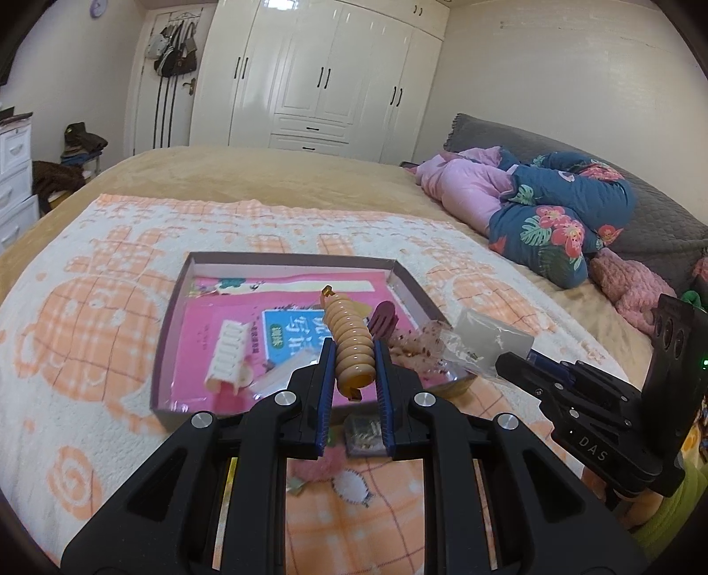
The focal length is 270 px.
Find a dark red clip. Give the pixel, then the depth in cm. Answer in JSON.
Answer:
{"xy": [382, 320], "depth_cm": 30.9}

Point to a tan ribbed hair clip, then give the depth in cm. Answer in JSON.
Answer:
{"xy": [349, 343], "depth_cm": 11.5}

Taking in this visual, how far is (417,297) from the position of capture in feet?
1.206

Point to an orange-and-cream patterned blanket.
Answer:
(110, 319)

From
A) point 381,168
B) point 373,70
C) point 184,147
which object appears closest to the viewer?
point 184,147

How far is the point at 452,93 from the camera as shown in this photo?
212.6 cm

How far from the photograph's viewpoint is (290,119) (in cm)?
221.6

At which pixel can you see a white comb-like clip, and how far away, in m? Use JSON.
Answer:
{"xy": [225, 356], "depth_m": 0.196}

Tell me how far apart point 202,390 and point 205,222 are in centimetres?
36.1

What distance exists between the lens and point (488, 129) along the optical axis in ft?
5.415

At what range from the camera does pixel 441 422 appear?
0.217ft

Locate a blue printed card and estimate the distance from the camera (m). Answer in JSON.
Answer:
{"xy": [288, 330], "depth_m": 0.287}

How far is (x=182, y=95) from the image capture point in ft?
6.408

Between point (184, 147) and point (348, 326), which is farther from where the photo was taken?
point (184, 147)

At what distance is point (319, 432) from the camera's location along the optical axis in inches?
2.67

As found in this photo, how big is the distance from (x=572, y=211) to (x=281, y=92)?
2491mm

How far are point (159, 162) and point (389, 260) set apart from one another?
3.574ft

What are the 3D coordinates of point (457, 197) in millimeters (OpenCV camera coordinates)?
(375, -304, 900)

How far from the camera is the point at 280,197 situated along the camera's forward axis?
67.2 cm

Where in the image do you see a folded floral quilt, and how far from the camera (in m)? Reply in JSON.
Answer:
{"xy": [557, 220], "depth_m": 0.581}

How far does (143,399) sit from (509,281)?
0.662 meters

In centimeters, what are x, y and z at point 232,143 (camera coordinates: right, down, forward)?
(-114.1, -130.4, 214.0)

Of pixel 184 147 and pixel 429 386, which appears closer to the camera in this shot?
pixel 429 386
